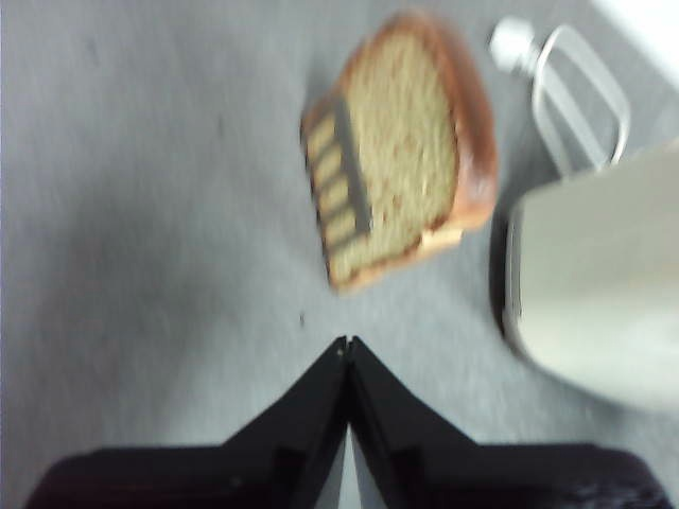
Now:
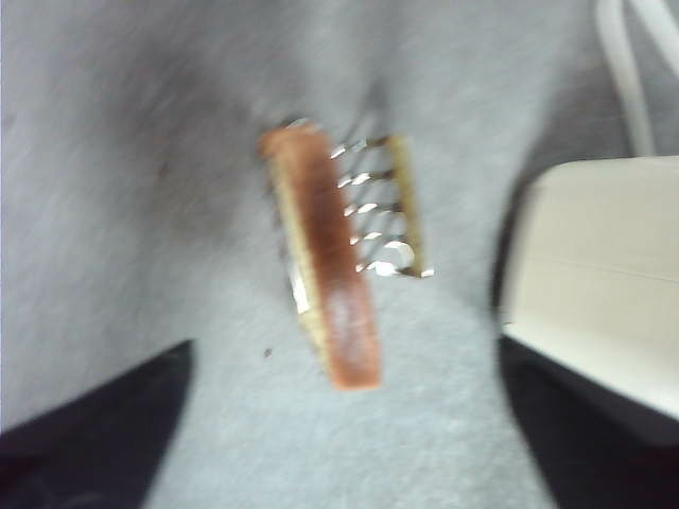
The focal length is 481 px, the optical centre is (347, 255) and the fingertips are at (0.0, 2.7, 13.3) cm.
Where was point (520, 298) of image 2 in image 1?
[520, 286]
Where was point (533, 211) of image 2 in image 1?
[517, 226]
